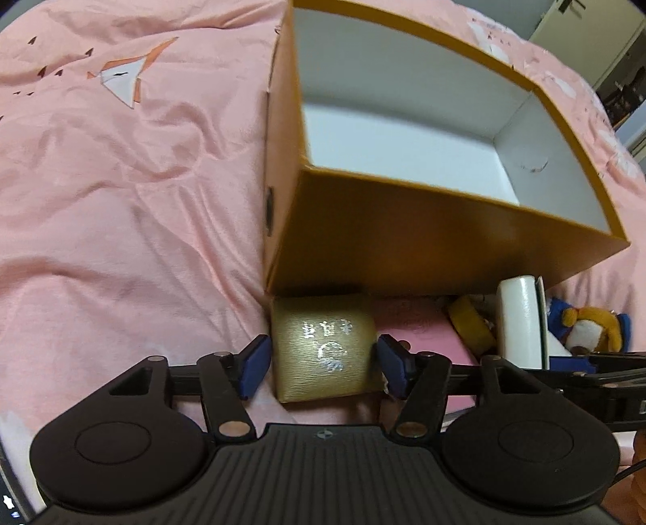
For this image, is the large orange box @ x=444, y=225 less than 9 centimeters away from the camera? nope
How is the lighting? The scene is fairly bright and evenly lit.
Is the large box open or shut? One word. Open
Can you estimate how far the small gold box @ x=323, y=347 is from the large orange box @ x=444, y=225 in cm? roughly 8.0 centimeters
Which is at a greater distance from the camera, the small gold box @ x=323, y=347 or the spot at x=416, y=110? the spot at x=416, y=110
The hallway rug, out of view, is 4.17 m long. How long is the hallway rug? 4.17 m
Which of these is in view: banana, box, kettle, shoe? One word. Box
